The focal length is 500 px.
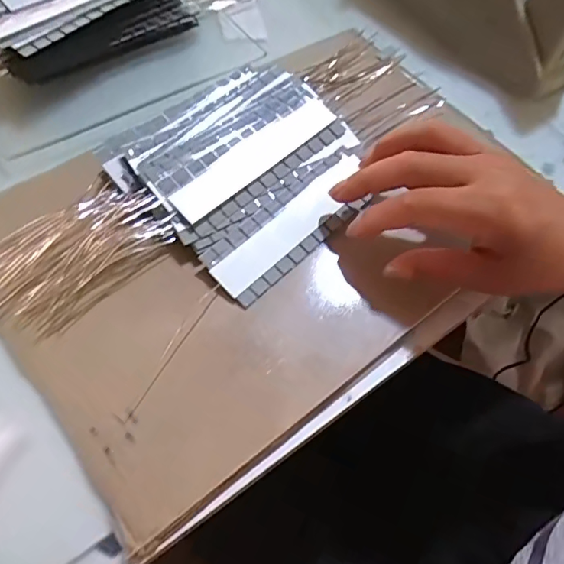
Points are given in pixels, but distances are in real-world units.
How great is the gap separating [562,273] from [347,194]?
0.397ft

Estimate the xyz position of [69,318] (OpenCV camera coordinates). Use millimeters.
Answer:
(-118, 20, 278)

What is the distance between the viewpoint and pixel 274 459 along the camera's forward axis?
0.257 m

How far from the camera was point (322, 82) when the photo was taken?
13.56 inches

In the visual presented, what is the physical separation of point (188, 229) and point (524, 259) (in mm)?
183

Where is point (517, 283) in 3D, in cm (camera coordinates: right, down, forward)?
(12.4, 0.1, 26.4)

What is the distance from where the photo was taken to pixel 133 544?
0.749 feet

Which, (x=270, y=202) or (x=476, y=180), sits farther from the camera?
(x=270, y=202)

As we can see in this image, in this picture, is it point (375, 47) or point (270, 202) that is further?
point (375, 47)

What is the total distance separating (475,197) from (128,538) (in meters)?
0.231

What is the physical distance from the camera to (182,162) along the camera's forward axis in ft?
0.989

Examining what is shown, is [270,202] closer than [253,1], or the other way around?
[270,202]

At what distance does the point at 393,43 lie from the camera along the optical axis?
39.8cm

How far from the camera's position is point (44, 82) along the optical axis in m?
0.360

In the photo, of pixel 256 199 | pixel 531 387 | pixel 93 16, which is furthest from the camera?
pixel 531 387

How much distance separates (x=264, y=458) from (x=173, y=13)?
32.2 centimetres

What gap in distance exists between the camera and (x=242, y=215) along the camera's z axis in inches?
11.94

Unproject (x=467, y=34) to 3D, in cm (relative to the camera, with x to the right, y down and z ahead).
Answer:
(13.9, -18.5, 37.6)

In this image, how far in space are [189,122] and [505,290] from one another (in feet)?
0.697

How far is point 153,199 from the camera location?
0.955 feet

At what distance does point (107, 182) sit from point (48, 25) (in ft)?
0.413

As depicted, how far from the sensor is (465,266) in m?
0.268

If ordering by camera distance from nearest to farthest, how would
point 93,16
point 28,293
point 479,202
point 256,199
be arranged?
point 479,202
point 28,293
point 256,199
point 93,16
